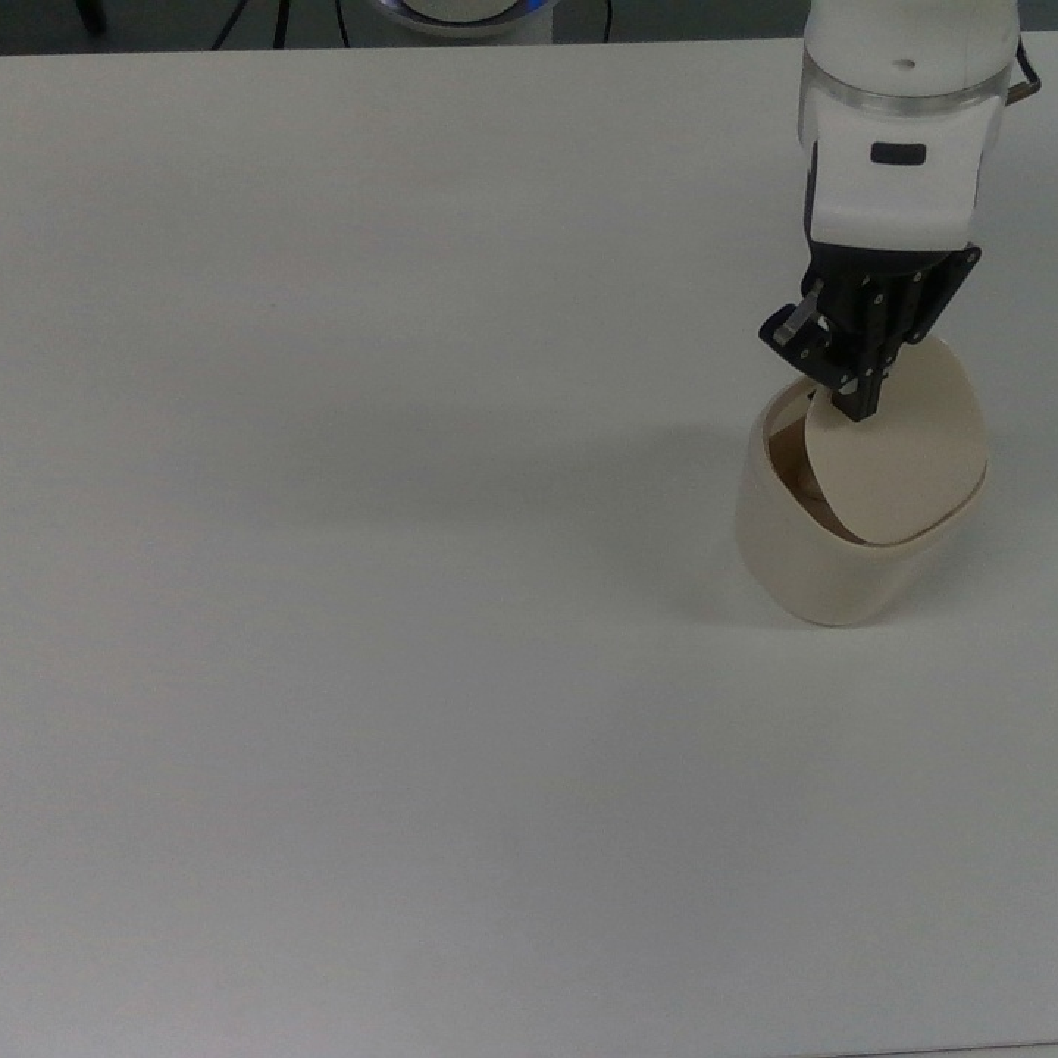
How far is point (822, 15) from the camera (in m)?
0.537
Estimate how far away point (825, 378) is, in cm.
67.3
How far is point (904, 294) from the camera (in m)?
0.656
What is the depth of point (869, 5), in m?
0.508
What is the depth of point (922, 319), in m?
0.691
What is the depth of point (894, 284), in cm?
65.4
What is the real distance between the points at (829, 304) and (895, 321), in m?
0.054
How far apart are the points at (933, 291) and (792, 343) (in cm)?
9.7
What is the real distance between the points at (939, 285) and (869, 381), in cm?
6.1
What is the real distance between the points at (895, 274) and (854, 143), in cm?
9.1
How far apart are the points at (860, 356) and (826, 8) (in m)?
0.195
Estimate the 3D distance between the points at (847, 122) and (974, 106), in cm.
5.2
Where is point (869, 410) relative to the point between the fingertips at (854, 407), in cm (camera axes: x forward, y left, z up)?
-1.0, -0.6, -0.3
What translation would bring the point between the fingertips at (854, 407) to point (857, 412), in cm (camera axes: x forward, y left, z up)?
-1.4, 0.1, -0.4
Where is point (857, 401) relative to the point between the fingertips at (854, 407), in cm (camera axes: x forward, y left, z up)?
-1.9, 0.2, 0.1
